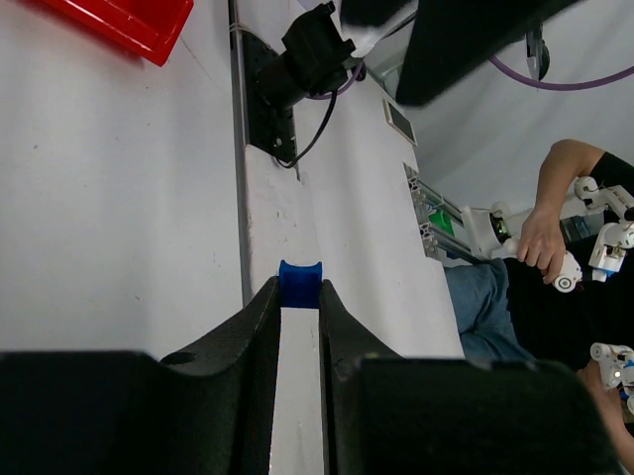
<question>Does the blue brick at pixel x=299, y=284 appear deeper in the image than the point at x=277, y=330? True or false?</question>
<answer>True</answer>
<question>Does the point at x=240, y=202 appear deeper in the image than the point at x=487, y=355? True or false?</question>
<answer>False</answer>
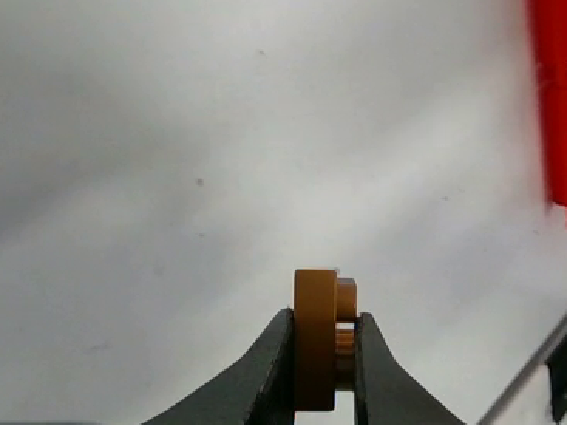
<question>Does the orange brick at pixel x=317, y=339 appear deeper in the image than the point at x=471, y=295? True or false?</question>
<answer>False</answer>
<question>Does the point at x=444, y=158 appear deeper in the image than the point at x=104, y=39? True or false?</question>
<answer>True</answer>
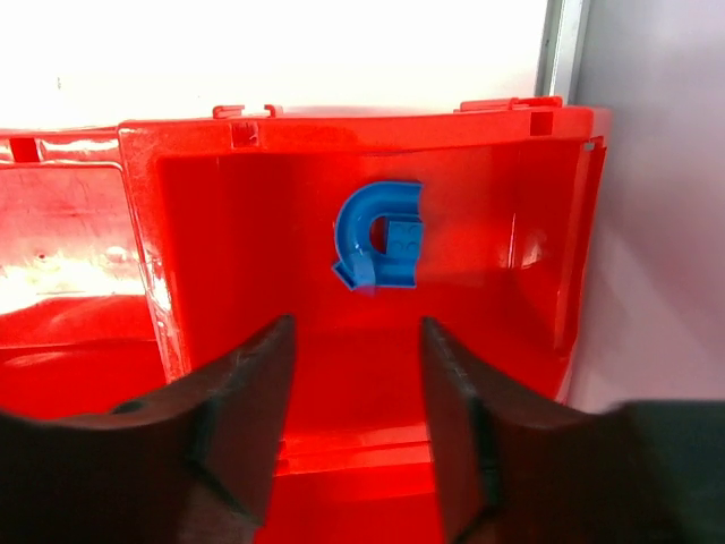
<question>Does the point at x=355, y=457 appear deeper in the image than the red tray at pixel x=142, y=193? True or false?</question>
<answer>True</answer>
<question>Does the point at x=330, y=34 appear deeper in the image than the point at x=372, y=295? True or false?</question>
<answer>False</answer>
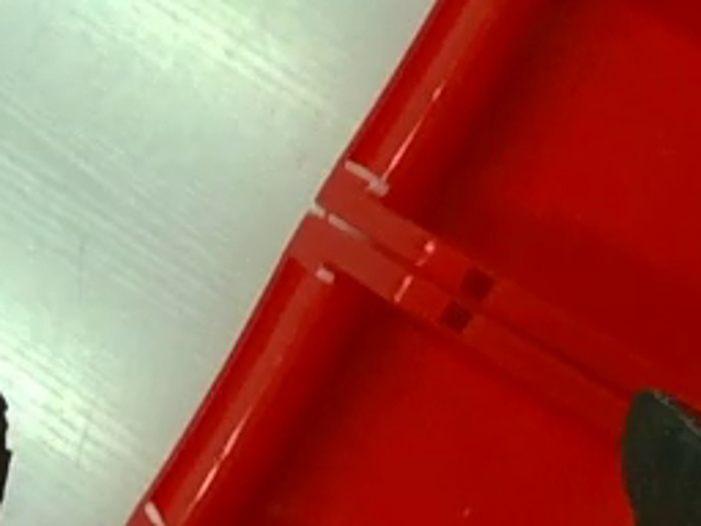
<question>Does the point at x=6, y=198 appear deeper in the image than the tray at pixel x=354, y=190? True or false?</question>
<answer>True</answer>
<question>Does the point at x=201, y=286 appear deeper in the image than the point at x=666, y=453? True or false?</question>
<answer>True</answer>
